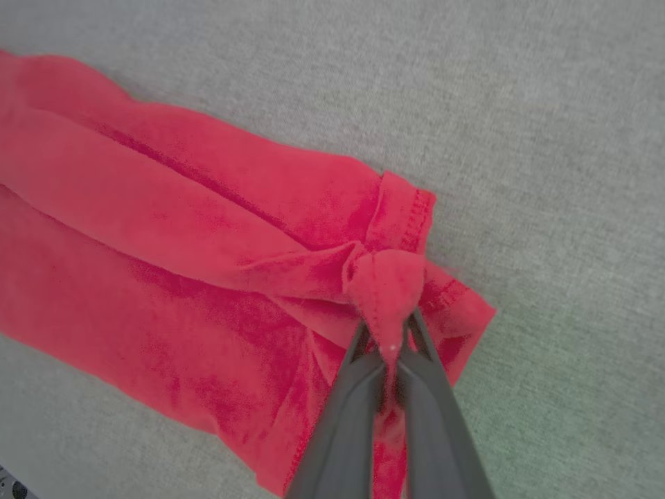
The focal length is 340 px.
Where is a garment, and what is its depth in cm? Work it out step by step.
Position in the image: (147, 228)
Opposite edges: (137, 399), (233, 126)
Size in the image = √((233 − 137)² + (399 − 126)²) = 289 px
Physical size ≈ 12.1 cm
Depth = focal length × physical size / size in the image = 340 × 12.1 / 289 = 14.2 cm
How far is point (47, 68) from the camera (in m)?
0.15
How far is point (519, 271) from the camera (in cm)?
13.2
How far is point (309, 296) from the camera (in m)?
0.12
